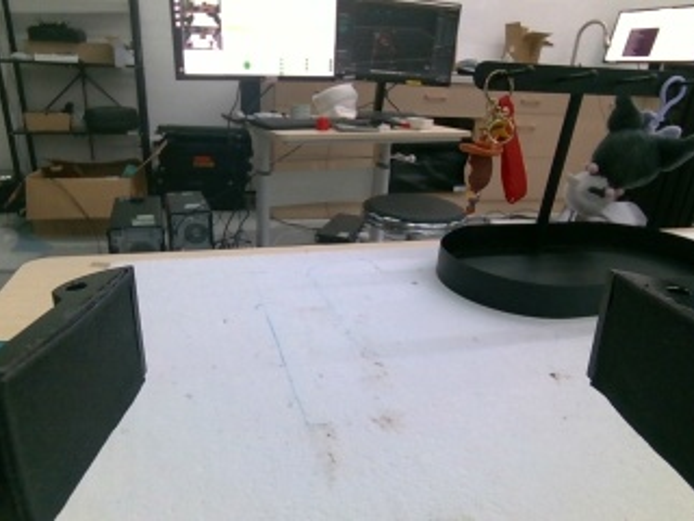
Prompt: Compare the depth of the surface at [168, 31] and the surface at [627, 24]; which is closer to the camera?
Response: surface at [168, 31]

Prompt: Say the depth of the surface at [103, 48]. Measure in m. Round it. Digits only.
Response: 2.5

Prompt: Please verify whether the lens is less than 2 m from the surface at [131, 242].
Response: Yes.

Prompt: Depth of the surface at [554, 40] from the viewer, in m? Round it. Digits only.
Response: 3.5

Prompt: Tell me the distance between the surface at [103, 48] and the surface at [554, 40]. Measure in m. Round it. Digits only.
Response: 3.0

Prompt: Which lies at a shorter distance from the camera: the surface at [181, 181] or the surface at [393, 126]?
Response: surface at [393, 126]

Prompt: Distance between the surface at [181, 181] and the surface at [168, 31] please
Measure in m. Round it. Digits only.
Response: 0.9

